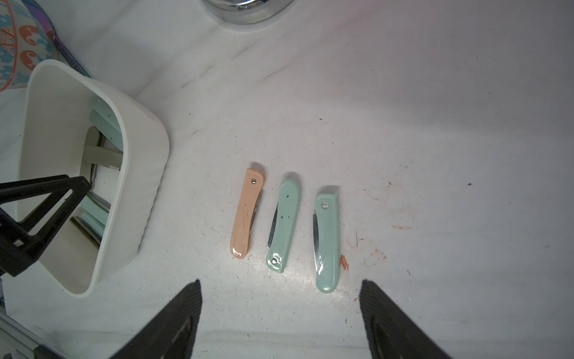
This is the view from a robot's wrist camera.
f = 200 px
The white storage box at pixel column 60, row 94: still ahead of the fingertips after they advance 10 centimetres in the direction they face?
yes
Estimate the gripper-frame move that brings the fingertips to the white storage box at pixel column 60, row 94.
left: 27.0 centimetres, up: 6.5 centimetres, forward: 20.0 centimetres
